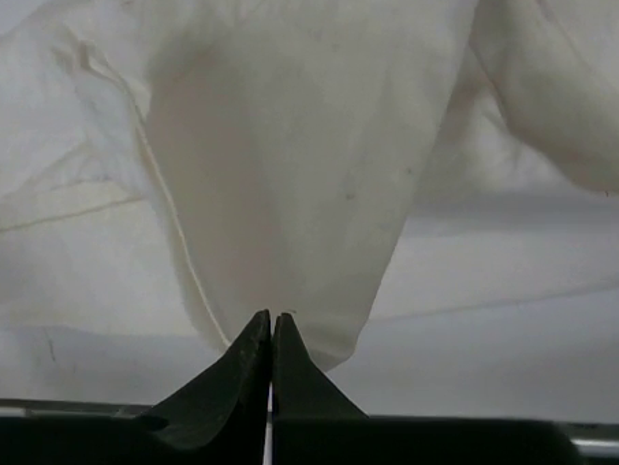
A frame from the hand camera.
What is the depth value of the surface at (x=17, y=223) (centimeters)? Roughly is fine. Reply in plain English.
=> The surface at (x=17, y=223) has a depth from the camera of 48 cm.
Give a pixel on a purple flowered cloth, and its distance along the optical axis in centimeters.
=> The camera can't see the purple flowered cloth from here.
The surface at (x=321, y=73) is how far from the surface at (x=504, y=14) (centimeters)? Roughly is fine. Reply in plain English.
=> Measured in 3D, the distance from the surface at (x=504, y=14) to the surface at (x=321, y=73) is 9 cm.
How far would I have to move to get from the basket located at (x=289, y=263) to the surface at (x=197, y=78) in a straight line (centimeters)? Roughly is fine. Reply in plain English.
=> I can't spot any basket.
